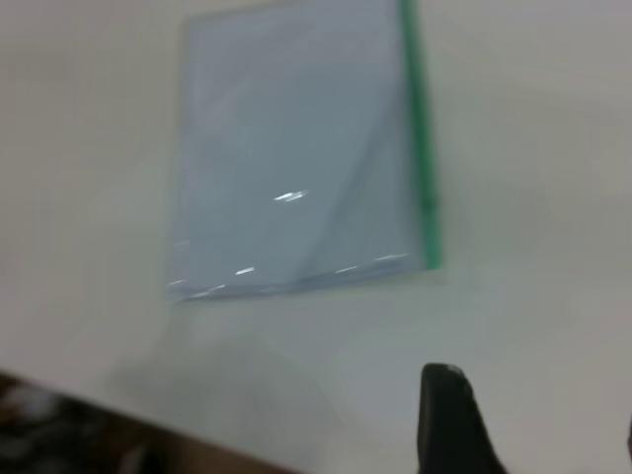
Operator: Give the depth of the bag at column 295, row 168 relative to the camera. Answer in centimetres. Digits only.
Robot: 52.4
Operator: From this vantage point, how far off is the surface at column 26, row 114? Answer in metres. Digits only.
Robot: 0.637
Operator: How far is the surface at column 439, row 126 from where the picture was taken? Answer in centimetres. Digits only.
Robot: 50.0
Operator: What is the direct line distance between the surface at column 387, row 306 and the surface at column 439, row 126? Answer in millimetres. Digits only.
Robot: 159
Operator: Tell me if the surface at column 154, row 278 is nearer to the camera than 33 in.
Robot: yes
